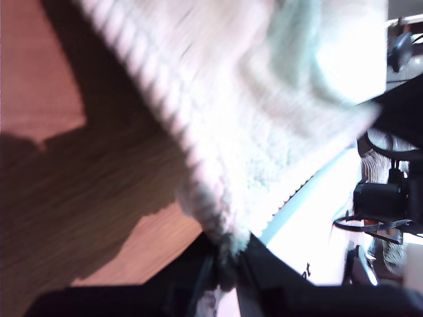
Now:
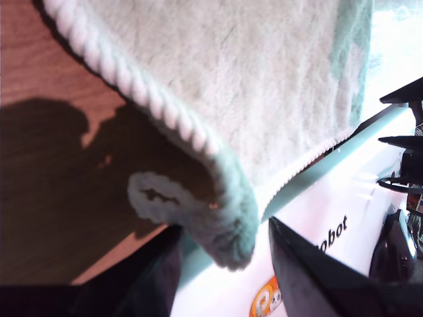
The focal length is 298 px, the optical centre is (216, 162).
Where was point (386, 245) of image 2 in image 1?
[351, 282]
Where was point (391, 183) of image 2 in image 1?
[347, 222]
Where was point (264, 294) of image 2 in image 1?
out of view
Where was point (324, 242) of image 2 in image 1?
hidden
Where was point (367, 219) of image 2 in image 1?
[329, 260]
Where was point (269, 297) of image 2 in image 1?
out of view
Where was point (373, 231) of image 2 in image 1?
[336, 270]
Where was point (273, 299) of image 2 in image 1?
out of view
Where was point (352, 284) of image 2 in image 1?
on the gripper
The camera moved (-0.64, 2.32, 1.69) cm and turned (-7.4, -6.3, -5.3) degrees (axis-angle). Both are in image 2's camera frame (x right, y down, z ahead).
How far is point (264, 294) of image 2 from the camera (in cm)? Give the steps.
In image 1: out of view, so can't triangulate
Depth ≈ 23.4 cm
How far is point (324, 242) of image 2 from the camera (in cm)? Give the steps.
In image 1: hidden, so can't triangulate
Depth ≈ 29.9 cm
